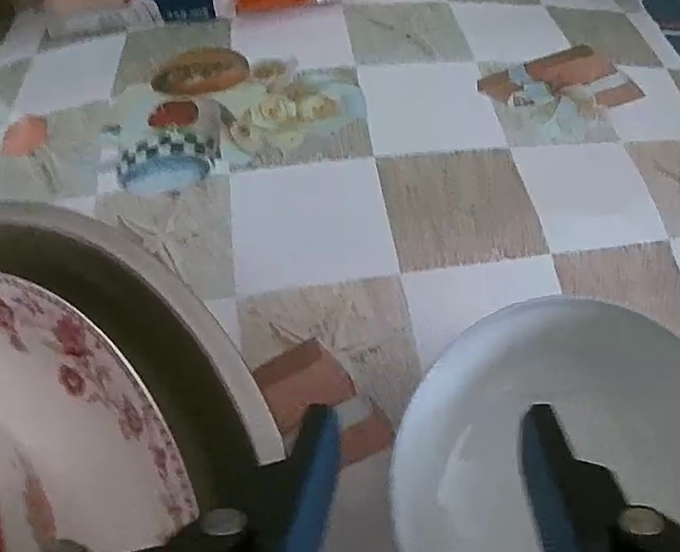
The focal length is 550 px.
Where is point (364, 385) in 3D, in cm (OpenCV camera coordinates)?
(0.9, 4.1, 20.1)

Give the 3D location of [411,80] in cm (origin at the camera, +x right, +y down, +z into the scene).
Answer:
(3.5, -10.3, 27.2)

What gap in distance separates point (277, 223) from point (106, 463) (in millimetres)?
121

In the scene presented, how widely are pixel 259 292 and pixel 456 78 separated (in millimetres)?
156

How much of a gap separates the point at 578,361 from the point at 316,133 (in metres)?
0.16

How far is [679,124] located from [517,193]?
0.421 feet

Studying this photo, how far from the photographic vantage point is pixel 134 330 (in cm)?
15.0

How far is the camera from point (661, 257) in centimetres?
22.5

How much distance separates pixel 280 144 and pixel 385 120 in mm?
52

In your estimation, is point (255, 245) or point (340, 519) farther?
point (255, 245)

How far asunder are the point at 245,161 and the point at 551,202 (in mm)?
143

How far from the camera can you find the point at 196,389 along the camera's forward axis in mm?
143

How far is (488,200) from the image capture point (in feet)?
0.78

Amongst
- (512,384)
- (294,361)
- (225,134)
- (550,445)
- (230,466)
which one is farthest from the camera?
(225,134)

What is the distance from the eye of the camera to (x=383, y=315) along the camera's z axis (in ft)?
0.70

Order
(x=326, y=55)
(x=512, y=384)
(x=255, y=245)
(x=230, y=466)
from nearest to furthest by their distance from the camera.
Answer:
1. (x=230, y=466)
2. (x=512, y=384)
3. (x=255, y=245)
4. (x=326, y=55)

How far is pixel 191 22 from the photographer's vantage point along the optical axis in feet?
0.97

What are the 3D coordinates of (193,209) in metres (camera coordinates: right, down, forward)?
(-0.065, -0.029, 0.236)

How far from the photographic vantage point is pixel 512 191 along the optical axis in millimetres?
240

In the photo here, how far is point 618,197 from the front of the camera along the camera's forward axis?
9.44 inches

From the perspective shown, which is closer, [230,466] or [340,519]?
[230,466]

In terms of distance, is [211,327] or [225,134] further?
[225,134]

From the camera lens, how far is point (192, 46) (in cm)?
28.6
